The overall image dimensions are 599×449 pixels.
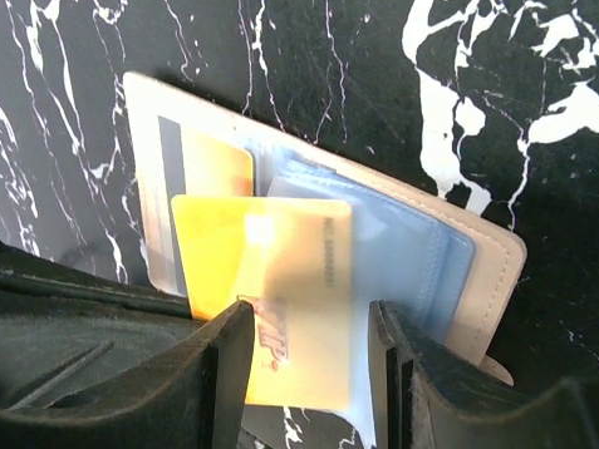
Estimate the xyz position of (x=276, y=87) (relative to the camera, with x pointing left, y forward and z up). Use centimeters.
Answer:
(0.7, 15.4, 4.2)

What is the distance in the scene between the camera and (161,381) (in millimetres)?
83

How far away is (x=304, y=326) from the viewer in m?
0.166

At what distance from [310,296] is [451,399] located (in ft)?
0.302

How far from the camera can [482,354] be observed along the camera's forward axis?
0.131 meters

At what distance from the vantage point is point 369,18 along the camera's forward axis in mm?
124

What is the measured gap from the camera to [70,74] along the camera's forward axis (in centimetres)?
24.0

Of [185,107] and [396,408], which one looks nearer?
[396,408]

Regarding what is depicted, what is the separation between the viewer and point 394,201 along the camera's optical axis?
0.437 ft

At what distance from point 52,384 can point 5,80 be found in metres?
0.205

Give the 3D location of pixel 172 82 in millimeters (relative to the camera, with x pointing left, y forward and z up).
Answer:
(46, 188, 52)

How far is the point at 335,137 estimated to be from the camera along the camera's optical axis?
0.145 meters

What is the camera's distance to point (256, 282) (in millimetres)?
160

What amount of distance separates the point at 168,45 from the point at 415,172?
10.5 centimetres

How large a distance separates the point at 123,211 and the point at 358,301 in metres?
0.153

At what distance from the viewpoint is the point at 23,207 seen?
36.6 centimetres

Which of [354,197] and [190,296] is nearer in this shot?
[354,197]

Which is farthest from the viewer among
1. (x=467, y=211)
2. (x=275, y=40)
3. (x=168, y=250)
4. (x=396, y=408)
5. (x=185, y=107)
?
(x=168, y=250)

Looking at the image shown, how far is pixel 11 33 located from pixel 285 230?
0.206 m

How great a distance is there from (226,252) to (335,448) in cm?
11.2

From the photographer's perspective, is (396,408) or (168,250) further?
(168,250)

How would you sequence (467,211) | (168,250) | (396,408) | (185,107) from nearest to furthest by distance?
1. (396,408)
2. (467,211)
3. (185,107)
4. (168,250)

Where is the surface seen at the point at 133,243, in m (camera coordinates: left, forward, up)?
(0.086, 0.265, -0.010)
